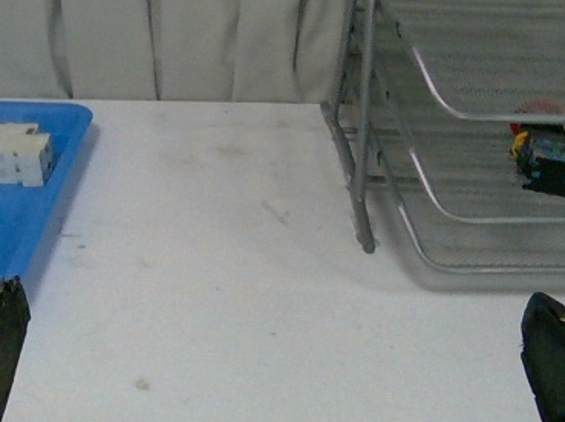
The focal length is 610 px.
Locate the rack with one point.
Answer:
(516, 87)

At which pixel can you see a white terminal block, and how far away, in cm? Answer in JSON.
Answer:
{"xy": [6, 159], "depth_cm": 53.9}

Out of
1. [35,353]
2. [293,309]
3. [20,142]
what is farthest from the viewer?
[20,142]

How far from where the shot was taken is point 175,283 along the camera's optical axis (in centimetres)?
48.4

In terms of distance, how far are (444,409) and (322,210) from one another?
0.218 metres

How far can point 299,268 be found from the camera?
512 mm

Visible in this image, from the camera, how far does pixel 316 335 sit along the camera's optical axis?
454 millimetres

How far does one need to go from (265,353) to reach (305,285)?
78 millimetres

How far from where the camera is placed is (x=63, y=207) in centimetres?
55.2

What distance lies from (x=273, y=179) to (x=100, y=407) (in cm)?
29.9

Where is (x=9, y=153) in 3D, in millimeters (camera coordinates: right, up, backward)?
(-250, 52, -535)

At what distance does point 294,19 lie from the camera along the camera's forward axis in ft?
2.182

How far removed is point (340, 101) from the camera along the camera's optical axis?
0.705 metres

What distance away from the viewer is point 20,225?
520mm

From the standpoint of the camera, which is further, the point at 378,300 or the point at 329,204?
the point at 329,204

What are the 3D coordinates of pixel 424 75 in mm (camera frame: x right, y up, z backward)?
(88, 85, -388)

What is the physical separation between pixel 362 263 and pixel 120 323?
20.3cm

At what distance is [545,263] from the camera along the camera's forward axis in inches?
21.37

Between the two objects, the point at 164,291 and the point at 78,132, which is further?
the point at 78,132
